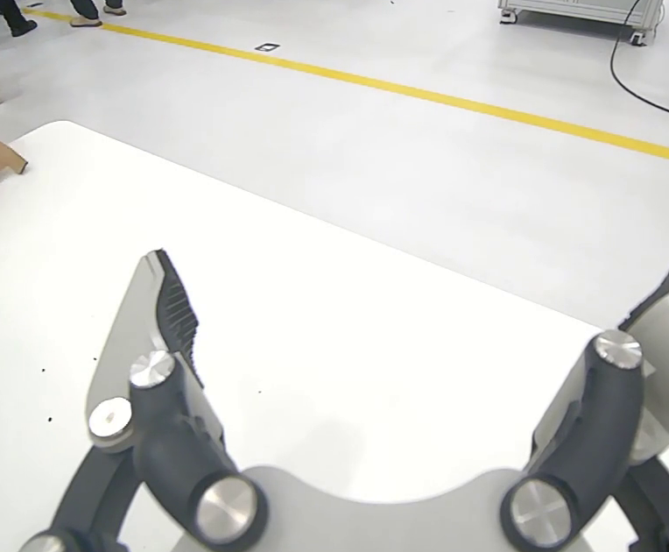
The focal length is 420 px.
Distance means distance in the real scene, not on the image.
The spot at pixel (x=360, y=88) is how far from the spot at pixel (x=589, y=148)? Tell me briefly.
Roughly 108 centimeters in a straight line.
The spot at pixel (x=204, y=344) is how far from the spot at pixel (x=479, y=62)? Tell me briefly.
Roughly 220 centimeters in a straight line.
The spot at pixel (x=342, y=71) is how far from the spot at pixel (x=631, y=74)? Tell me briefly.
Roughly 153 centimeters in a straight line.
Work out how far the spot at pixel (x=479, y=62) is from the camera's viewpoint. Tell me briefly.
About 202 centimeters from the camera.
